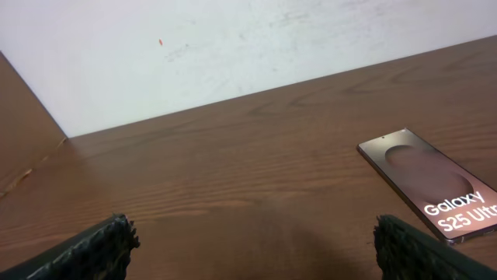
Side of the phone at [451, 199] with respect to the end effector: left or right?
(A) left (B) right
=> B
remaining TCP advance to the phone at [451, 199]?
(A) 13.6 centimeters (B) 5.1 centimeters (C) 8.3 centimeters (D) 3.1 centimeters
=> A
